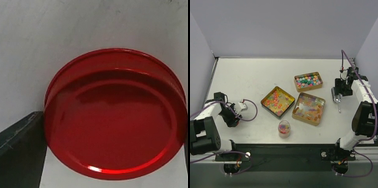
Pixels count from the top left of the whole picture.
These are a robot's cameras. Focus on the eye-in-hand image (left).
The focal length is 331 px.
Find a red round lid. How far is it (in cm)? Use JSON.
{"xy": [116, 114], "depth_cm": 13.5}
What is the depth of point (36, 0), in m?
0.123
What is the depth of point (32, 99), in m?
0.146
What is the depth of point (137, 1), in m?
0.125
